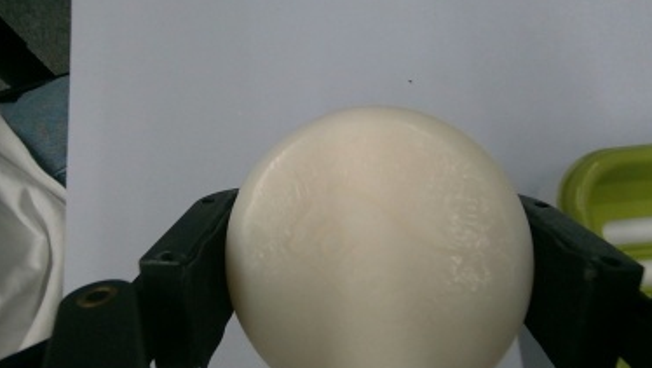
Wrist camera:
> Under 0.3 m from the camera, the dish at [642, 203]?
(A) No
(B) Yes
(B) Yes
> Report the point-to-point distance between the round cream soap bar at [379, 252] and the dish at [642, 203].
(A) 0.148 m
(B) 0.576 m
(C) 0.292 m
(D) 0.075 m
(A) 0.148 m
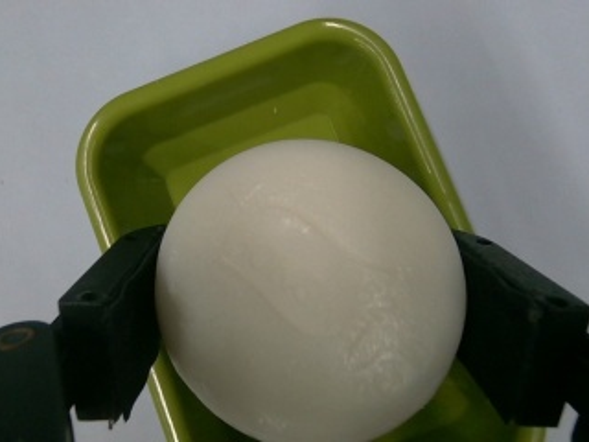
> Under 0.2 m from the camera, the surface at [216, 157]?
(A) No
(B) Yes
(B) Yes
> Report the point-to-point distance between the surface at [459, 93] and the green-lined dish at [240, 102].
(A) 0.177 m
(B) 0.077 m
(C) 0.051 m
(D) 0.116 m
(B) 0.077 m
